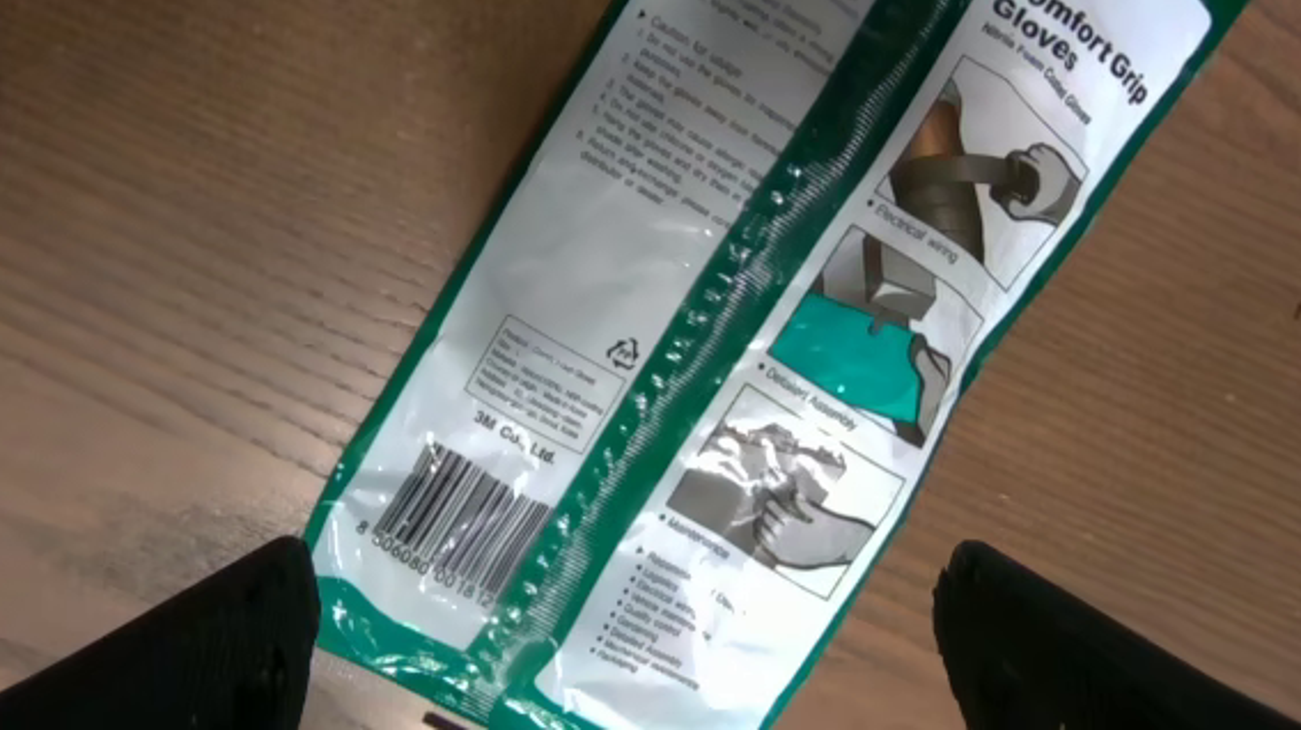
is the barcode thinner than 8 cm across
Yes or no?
Yes.

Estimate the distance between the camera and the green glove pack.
17.8 cm.

